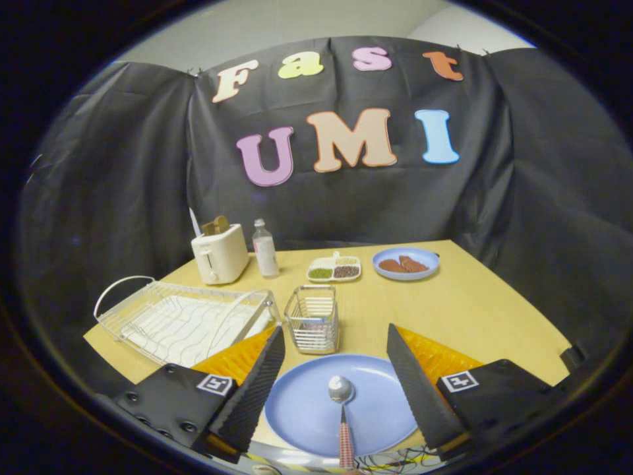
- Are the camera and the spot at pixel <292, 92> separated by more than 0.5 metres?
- Yes.
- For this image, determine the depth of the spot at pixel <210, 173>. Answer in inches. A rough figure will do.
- Roughly 40 inches from the viewpoint.
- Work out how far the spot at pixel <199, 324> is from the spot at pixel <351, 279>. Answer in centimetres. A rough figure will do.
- It's about 42 centimetres.
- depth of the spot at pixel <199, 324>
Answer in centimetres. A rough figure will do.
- Depth: 42 centimetres.
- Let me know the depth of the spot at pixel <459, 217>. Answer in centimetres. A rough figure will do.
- Roughly 80 centimetres from the viewpoint.
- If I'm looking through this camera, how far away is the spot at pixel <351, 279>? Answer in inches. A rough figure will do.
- Estimated at 23 inches.
